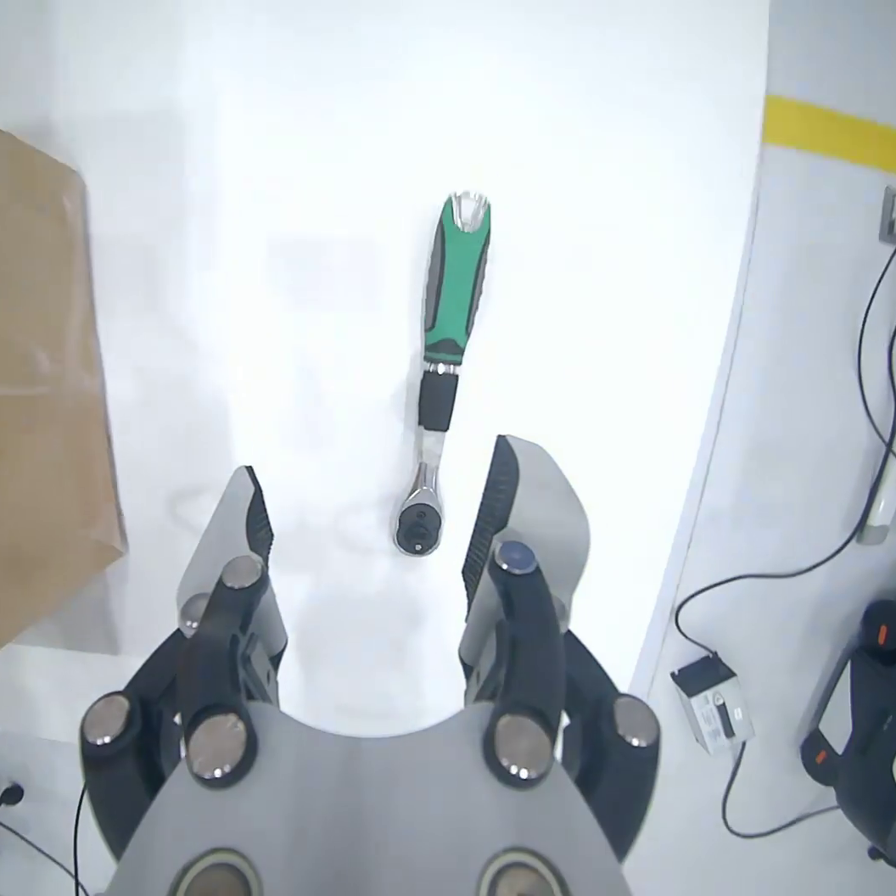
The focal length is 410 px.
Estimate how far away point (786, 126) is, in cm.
70.7
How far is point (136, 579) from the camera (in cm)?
28.5
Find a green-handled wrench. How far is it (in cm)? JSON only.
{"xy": [460, 247], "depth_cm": 20.4}
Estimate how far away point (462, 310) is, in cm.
21.4
